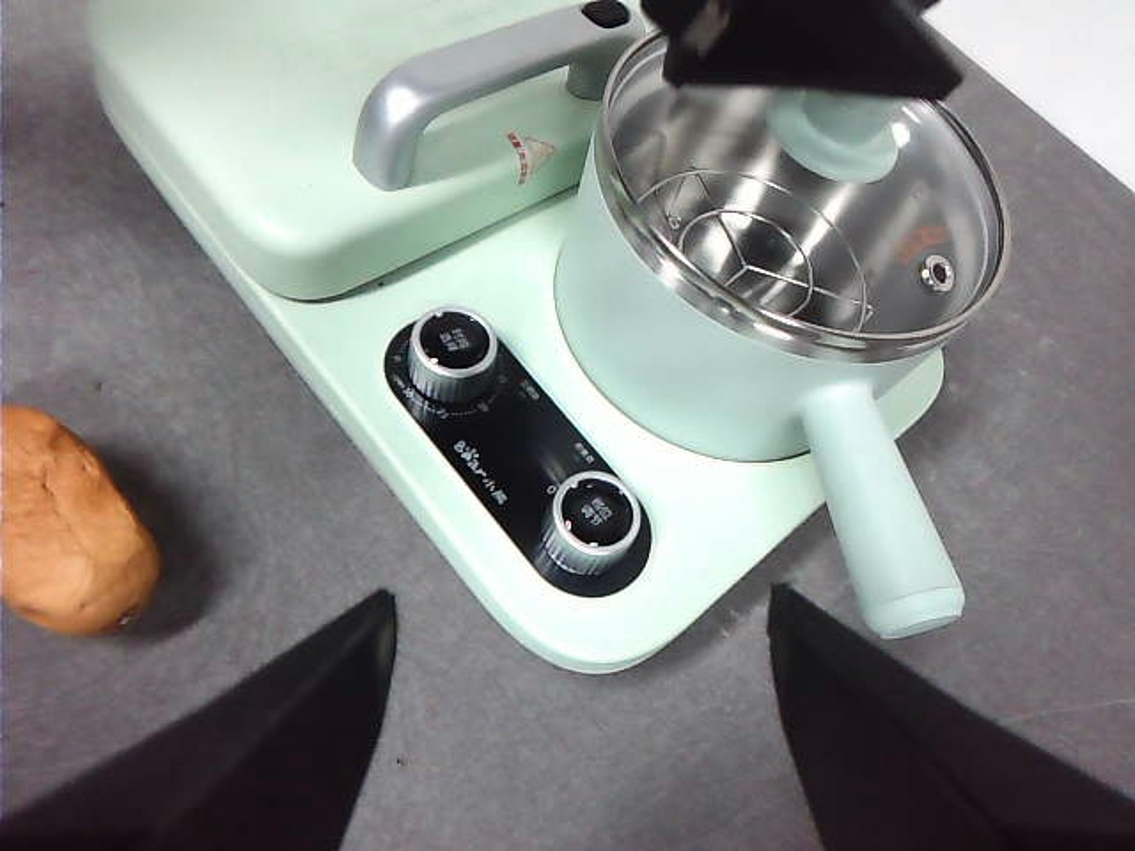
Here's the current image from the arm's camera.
In a horizontally flipped copy of this photo, is the lid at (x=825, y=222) to the right or left of the potato?
1: right
2: left
Answer:
2
If the knob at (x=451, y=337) and the lid traded places in a tray, with the knob moving to where the lid is, which way in the image would the knob move, right or left?
1: right
2: left
Answer:
1
In a mirror-image copy of the picture, is the potato farther left than the knob?
1: no
2: yes
Answer:
1
